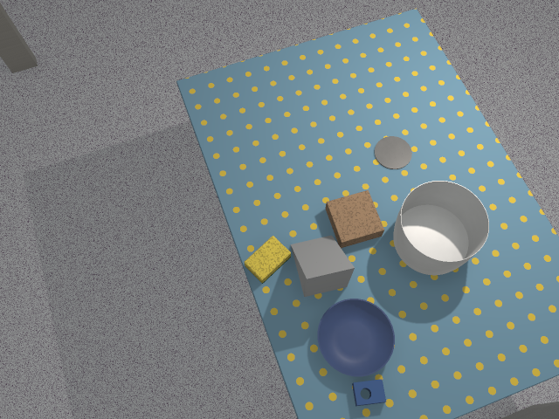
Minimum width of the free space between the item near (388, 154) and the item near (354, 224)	10.0 centimeters
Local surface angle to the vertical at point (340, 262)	42 deg
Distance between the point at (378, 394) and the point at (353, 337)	13.2 centimeters
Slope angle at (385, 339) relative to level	39 deg
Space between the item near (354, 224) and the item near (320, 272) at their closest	0.8 centimeters
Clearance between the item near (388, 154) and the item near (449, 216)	11.1 centimeters
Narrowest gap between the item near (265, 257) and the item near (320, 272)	0.7 centimeters
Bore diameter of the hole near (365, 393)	2.3 centimeters
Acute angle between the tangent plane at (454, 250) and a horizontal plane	0 deg
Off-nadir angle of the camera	23 deg
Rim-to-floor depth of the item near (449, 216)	11.8 centimeters
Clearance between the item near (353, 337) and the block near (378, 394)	1.2 centimeters
